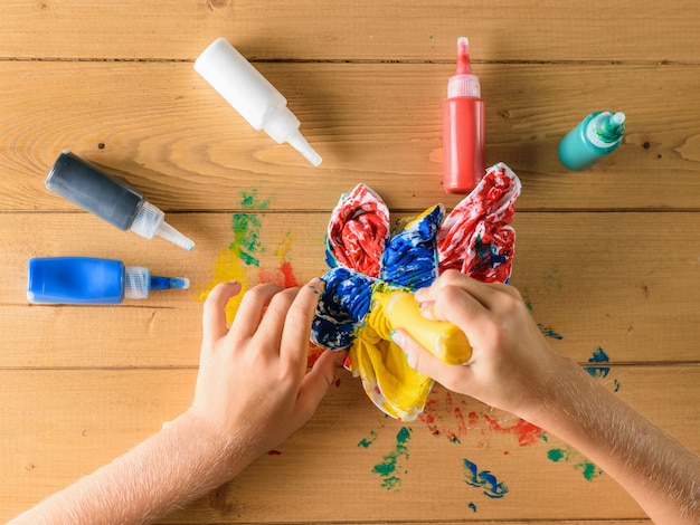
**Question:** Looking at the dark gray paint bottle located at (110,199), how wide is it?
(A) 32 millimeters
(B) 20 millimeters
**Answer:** A

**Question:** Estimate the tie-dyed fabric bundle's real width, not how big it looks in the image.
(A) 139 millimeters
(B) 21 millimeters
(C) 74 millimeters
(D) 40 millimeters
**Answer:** A

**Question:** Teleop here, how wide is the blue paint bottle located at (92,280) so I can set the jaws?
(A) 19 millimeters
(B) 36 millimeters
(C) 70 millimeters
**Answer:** B

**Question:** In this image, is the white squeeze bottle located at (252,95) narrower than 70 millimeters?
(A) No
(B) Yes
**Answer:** B

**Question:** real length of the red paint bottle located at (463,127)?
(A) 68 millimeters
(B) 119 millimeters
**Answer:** B

